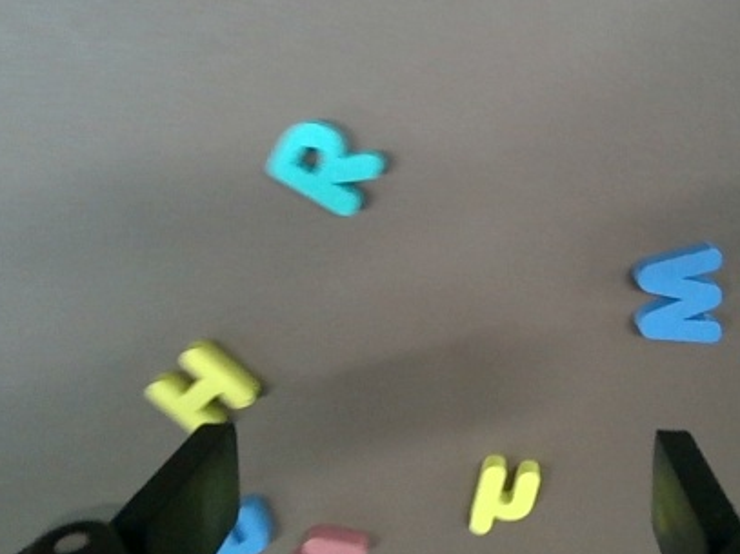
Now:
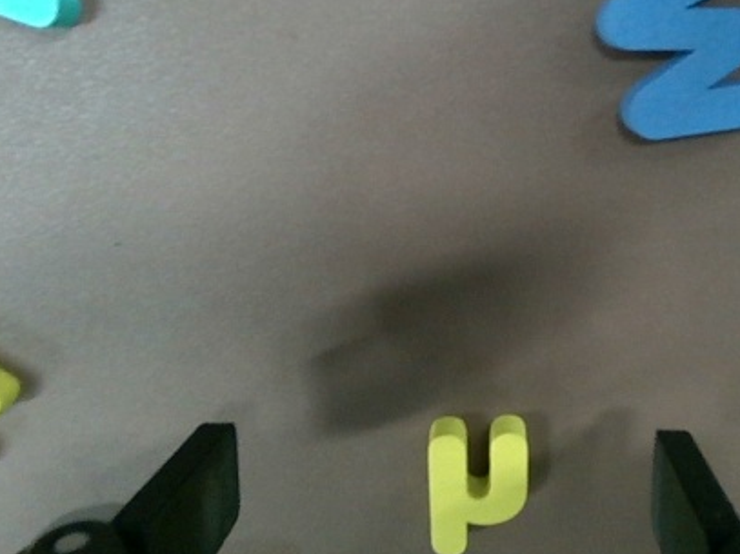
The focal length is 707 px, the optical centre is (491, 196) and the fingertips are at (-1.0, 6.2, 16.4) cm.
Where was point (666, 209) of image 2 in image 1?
[647, 372]
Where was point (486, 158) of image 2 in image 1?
[556, 324]
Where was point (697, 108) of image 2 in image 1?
[676, 327]
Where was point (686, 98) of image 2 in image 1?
[672, 321]
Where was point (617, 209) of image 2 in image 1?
[621, 365]
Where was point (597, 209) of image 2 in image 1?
[610, 363]
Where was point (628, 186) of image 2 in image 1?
[629, 355]
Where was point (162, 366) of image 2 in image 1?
[343, 394]
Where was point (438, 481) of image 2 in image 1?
[483, 489]
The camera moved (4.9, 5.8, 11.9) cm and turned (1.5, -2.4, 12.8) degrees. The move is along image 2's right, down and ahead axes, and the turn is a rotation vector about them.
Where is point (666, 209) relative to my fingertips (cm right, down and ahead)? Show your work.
Match in image 1: (647, 372)
Lens distortion: small
Without the rotation = (647, 372) rotated by (-1.5, 2.4, -12.8) degrees = (717, 351)
Parallax in y = 351 − 209 = 142 px
Pixels from centre = 351 − 196 = 155 px
Depth = (focal length × move down − pixels from centre × move ahead) ÷ parallax = (707 × 5.8 − 155 × 11.9) ÷ 142 = (4100.6 − 1844.5) ÷ 142 = 2256.1 ÷ 142 = 15.9 cm
Right of the camera = (x − centre x) × depth ÷ focal length = (666 − 491) × 15.9 ÷ 707 = 3.9 cm
Down from the camera = (y − centre y) × depth ÷ focal length = (209 − 196) × 15.9 ÷ 707 = 0.3 cm
From the fingertips = (right, down, depth) − fingertips = (3.9, 0.3, 15.9) − (-1.0, 6.2, 16.4) = (4.9, -5.9, -0.5) cm
If I closed now, would that point be between the fingertips? no
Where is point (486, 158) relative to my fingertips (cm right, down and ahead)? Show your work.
Match in image 1: (556, 324)
Lens distortion: small
Without the rotation = (556, 324) rotated by (-1.5, 2.4, -12.8) degrees = (615, 323)
Parallax in y = 323 − 158 = 165 px
Pixels from centre = 323 − 196 = 127 px
Depth = (focal length × move down − pixels from centre × move ahead) ÷ parallax = (707 × 5.8 − 127 × 11.9) ÷ 165 = (4100.6 − 1511.3) ÷ 165 = 2589.3 ÷ 165 = 15.7 cm
Right of the camera = (x − centre x) × depth ÷ focal length = (486 − 491) × 15.7 ÷ 707 = -0.1 cm
Down from the camera = (y − centre y) × depth ÷ focal length = (158 − 196) × 15.7 ÷ 707 = -0.8 cm
From the fingertips = (right, down, depth) − fingertips = (-0.1, -0.8, 15.7) − (-1.0, 6.2, 16.4) = (0.9, -7.0, -0.7) cm
If I closed now, would that point be between the fingertips? no
